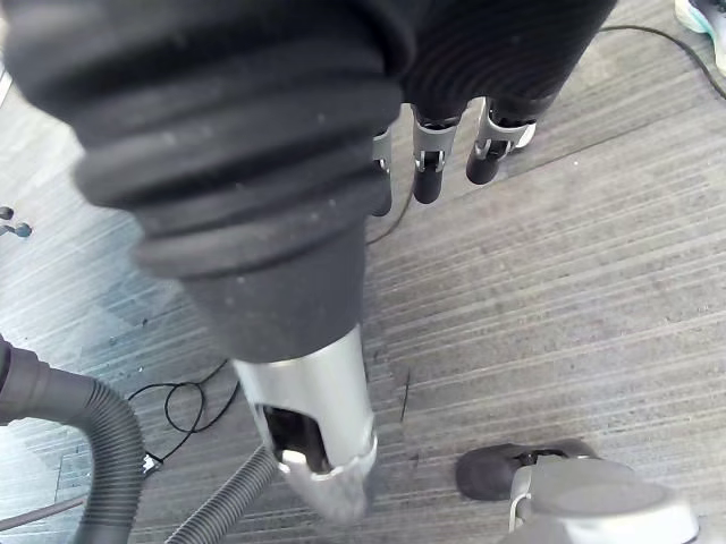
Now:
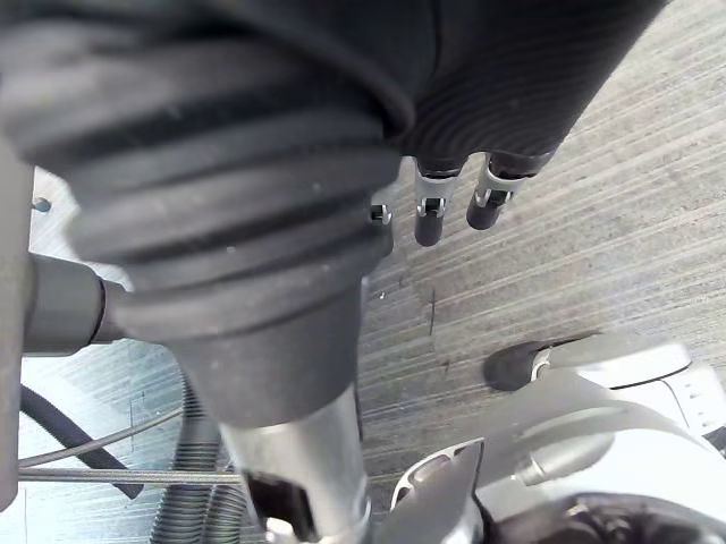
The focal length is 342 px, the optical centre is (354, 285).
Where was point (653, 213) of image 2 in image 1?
[637, 320]
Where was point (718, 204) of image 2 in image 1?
[703, 318]
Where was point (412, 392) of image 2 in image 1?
[374, 488]
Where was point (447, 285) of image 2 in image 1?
[424, 367]
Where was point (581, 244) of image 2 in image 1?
[563, 342]
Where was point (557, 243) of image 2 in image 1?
[539, 338]
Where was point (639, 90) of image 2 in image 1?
[620, 200]
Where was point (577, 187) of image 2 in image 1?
[560, 284]
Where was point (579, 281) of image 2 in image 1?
[560, 382]
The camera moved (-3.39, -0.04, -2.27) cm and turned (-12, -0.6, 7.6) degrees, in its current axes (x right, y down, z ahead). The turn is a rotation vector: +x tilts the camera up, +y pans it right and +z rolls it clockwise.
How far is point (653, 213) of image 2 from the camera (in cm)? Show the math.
Same point in image 1: (637, 320)
Lens distortion: small
With the camera's turn undone = (637, 320) rotated by (12, 0.6, -7.6) degrees = (644, 209)
Disparity in x = 644 - 653 = -9 px, too small to triangulate
Depth: about 49.3 cm
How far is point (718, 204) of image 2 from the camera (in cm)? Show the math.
Same point in image 1: (703, 318)
Lens distortion: too large to triangulate
Depth: about 46.2 cm
